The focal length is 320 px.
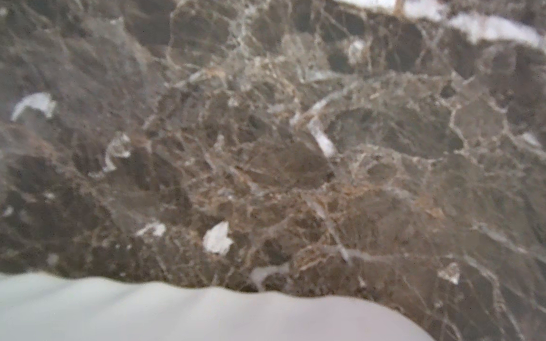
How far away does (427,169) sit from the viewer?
0.293ft

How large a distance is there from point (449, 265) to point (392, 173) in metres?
0.03

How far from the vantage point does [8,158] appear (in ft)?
0.36

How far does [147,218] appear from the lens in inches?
4.04

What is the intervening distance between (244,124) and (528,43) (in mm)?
86

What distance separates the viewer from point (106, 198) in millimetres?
104

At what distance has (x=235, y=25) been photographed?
9.8 cm

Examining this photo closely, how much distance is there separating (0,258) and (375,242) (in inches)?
4.31

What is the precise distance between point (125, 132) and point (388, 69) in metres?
0.08

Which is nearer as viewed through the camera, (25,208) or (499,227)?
(499,227)

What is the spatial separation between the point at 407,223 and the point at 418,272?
0.58 inches

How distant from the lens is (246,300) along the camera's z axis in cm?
9.6

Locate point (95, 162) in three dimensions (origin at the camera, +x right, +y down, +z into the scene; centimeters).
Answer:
(-4.9, -0.2, 10.5)

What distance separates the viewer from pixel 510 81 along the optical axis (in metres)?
0.09

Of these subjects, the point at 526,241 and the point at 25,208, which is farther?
the point at 25,208

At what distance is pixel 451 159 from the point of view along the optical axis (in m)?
0.09

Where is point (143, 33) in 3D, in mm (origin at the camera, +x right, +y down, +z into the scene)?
(-34, -35, 102)

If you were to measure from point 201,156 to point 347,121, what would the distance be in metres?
0.04

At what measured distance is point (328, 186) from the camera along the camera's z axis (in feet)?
0.31

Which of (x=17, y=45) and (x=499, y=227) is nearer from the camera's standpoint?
(x=499, y=227)

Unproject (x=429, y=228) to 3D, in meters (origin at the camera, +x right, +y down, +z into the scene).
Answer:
(0.048, 0.016, 0.089)
